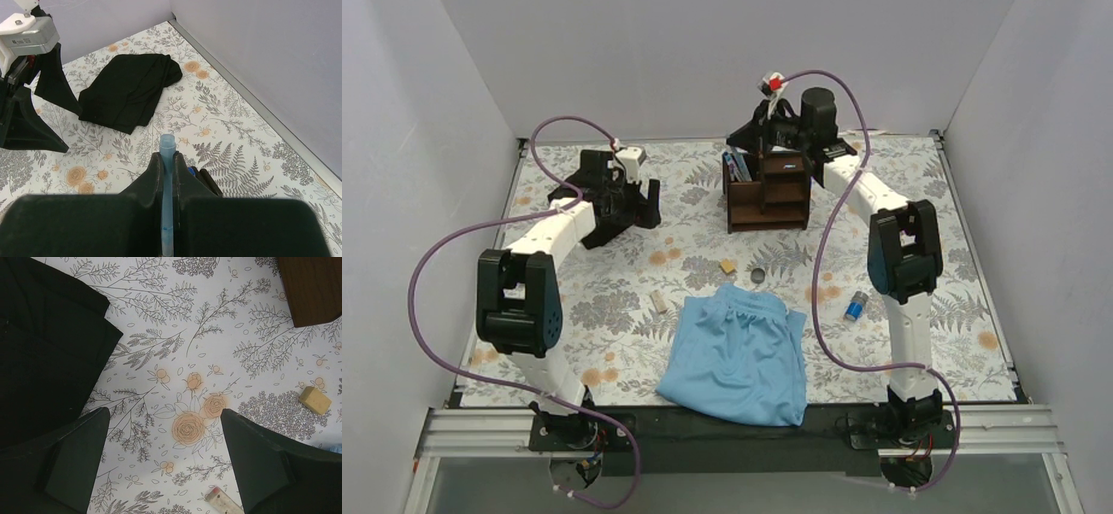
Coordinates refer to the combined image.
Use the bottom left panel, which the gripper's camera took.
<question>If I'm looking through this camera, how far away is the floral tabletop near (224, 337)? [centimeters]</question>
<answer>The depth is 24.0 centimeters.</answer>
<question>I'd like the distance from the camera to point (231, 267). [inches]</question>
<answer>About 9.1 inches.</answer>
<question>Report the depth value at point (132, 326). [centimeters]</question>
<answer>22.4 centimeters.</answer>
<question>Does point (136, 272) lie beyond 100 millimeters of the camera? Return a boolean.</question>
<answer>True</answer>
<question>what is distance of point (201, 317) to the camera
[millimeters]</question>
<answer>233 millimeters.</answer>
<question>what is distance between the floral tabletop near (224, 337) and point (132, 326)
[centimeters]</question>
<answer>Estimated: 10.5 centimeters.</answer>
